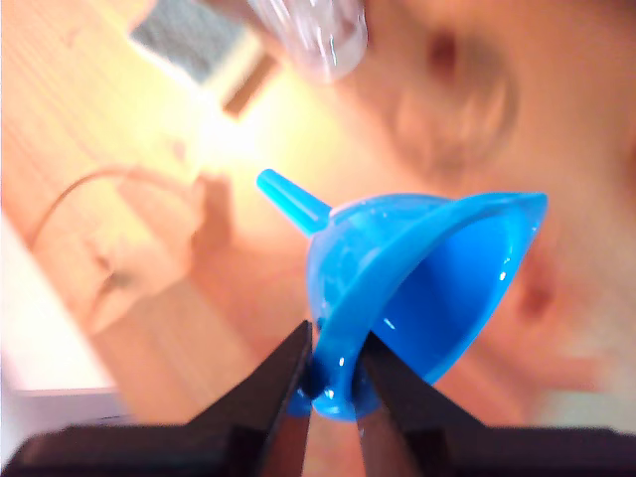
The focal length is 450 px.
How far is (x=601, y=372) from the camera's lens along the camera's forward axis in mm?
222

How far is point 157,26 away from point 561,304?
31.6 cm

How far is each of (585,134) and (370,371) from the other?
0.688 ft

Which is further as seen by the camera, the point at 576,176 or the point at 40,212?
the point at 40,212

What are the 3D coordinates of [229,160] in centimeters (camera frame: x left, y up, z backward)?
(6.5, 5.4, -31.1)

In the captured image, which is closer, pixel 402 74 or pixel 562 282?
pixel 562 282

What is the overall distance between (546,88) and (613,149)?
49 millimetres

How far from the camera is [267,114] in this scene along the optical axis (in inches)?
12.13

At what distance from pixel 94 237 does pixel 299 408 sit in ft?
0.943

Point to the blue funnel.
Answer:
(417, 278)

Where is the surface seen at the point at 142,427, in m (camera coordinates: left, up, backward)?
(0.023, -0.024, -0.058)

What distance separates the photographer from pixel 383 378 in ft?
0.314

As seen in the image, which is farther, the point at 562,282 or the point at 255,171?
the point at 255,171

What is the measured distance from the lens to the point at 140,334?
1.007 feet

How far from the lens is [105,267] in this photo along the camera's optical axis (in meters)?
0.327

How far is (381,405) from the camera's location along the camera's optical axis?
0.088 m

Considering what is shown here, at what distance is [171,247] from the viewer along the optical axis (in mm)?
313

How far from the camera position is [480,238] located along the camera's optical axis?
5.84 inches
